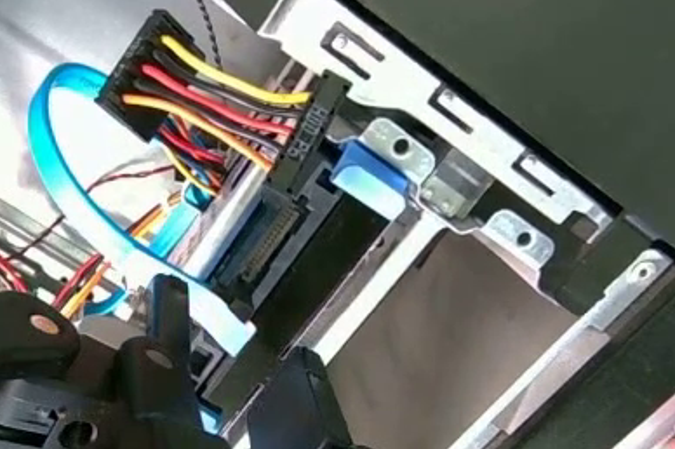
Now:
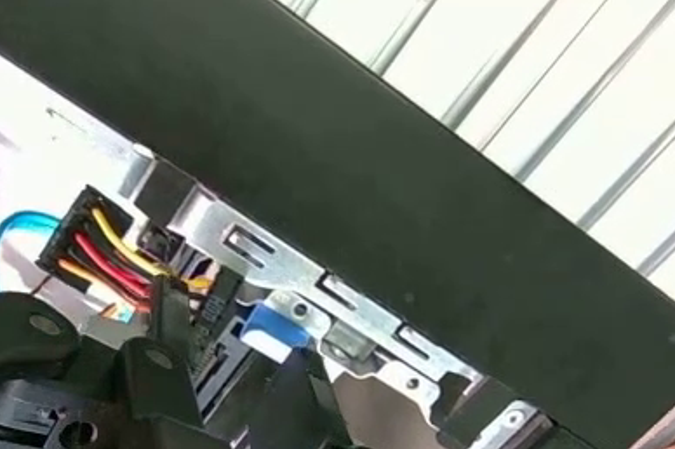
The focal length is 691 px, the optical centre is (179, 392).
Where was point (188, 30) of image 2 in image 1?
out of view
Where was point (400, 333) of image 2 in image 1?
[522, 163]
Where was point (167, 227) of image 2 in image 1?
[258, 32]
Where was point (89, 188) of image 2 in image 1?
[158, 13]
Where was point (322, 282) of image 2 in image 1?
[436, 99]
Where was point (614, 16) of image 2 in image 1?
out of view
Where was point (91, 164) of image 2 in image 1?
out of view
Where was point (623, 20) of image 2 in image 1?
out of view
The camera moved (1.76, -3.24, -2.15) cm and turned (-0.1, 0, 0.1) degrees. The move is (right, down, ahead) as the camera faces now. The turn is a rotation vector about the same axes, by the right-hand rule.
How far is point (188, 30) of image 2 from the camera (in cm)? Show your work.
Match in image 1: out of view, so can't triangulate
Estimated depth: about 12.8 cm
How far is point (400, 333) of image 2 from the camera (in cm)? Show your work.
Match in image 1: (522, 163)
Lens distortion: small
Without the rotation = (522, 163) rotated by (0.1, 0, -0.1) degrees = (522, 161)
Shift in y = 161 - 333 = -172 px
Pixels from centre = 161 - 392 = -231 px
Depth = (focal length * move down - pixels from centre * move ahead) / shift = (691 * (-3.24) - (-231) * (-2.15)) / (-172) = (-2238.84 - 496.65) / (-172) = -2735.49 / (-172) = 15.9 cm
